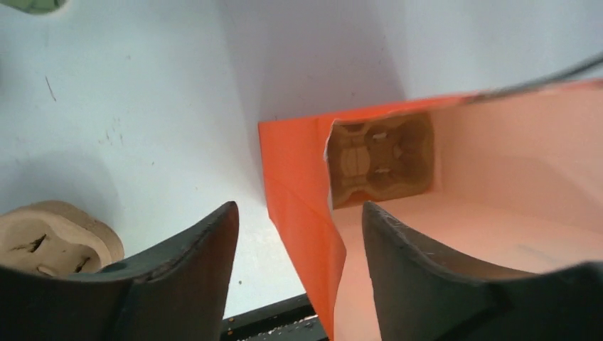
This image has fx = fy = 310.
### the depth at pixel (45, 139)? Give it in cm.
32.2

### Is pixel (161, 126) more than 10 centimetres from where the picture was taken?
Yes.

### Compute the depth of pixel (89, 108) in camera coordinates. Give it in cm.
32.8

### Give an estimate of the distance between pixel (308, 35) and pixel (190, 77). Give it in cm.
15.0

